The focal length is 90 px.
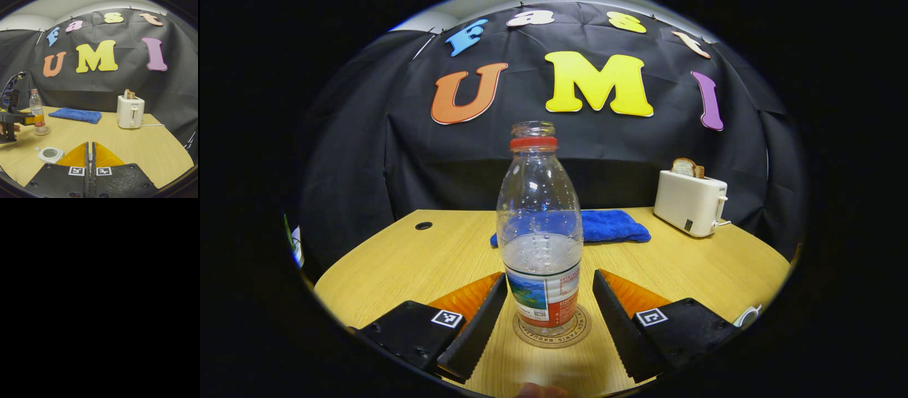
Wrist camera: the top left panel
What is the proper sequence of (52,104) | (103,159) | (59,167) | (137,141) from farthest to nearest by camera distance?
1. (52,104)
2. (137,141)
3. (103,159)
4. (59,167)

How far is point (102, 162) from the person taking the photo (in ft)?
0.256

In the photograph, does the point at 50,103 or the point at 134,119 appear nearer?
the point at 134,119

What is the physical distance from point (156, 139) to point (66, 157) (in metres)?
0.388

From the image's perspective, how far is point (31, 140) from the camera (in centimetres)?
27.0

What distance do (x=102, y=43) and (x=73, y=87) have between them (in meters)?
0.504

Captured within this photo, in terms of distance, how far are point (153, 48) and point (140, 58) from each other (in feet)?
0.490

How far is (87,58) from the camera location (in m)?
0.707

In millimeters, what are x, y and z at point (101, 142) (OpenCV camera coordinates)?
(12, 195, 322)

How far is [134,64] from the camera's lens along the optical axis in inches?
21.87

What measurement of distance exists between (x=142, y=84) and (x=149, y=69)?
0.133 metres

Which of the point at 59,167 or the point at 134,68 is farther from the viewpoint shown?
the point at 134,68

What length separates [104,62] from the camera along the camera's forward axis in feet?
2.148

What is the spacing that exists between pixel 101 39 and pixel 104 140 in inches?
32.82

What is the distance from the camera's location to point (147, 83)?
21.78 inches

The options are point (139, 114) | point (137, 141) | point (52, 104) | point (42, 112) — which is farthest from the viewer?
point (52, 104)

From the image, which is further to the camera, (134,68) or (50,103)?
(50,103)

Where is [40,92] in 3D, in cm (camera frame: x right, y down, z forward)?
(-69.1, -9.4, 90.2)

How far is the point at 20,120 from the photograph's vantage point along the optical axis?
0.668 ft

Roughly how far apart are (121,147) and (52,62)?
105.4 cm

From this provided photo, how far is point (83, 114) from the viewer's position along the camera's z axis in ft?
1.949

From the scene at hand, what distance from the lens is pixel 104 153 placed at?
100 millimetres

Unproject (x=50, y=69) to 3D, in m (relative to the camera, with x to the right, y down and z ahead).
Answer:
(-0.529, -0.375, 0.849)
